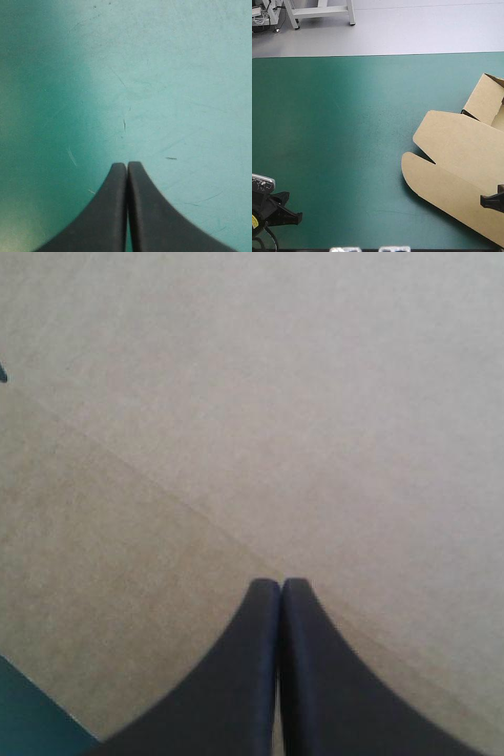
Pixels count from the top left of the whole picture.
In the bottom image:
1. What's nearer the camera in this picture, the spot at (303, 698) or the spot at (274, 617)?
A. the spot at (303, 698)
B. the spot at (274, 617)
A
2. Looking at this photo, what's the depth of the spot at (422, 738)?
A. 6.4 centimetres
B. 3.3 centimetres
A
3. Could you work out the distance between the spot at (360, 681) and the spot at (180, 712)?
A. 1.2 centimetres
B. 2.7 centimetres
B
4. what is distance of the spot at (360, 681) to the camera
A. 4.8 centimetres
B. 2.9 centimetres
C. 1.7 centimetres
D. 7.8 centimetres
D
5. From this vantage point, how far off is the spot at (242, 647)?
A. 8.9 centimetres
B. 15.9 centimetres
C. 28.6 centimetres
A
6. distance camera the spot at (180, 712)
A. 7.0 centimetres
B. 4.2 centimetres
A
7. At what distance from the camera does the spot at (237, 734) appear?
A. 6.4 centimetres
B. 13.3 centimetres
A
